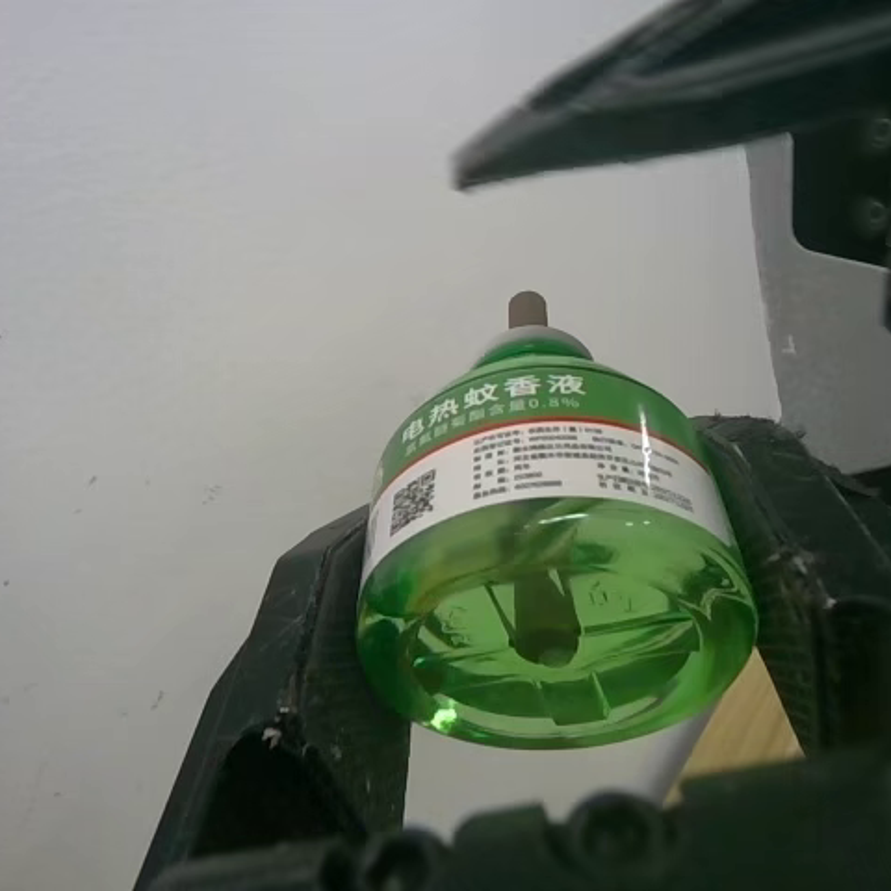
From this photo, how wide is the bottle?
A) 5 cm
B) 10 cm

A

